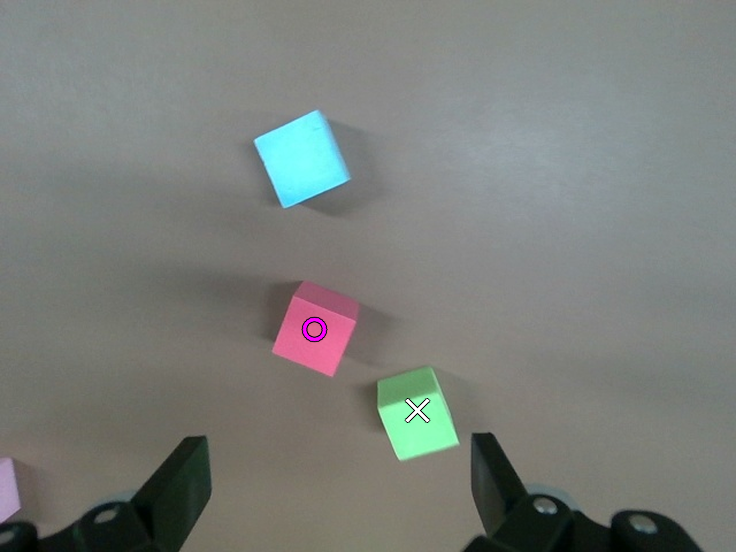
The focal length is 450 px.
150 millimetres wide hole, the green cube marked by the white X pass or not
Yes.

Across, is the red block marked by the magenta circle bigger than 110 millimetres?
No.

